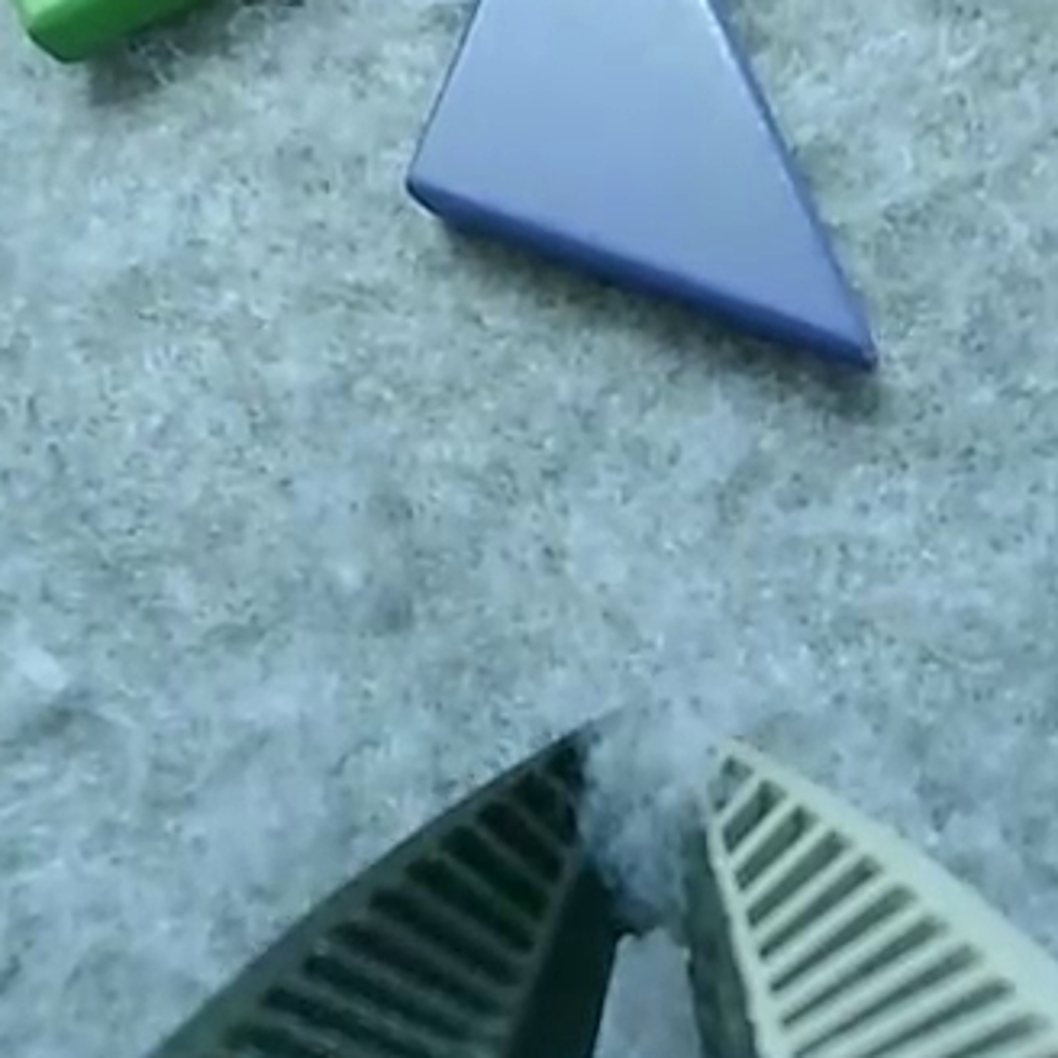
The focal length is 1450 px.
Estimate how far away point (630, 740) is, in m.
0.133
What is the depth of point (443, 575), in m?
0.139
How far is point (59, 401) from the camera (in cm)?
14.8
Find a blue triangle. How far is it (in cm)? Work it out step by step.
Location: (601, 133)
Endpoints: (421, 199), (741, 53)
Apparent size = sqrt((741 - 421)^2 + (199 - 53)^2) = 352 px
Real size: about 3.2 cm
Depth = focal length * real size / apparent size = 1450 * 3.2 / 352 = 13.2 cm
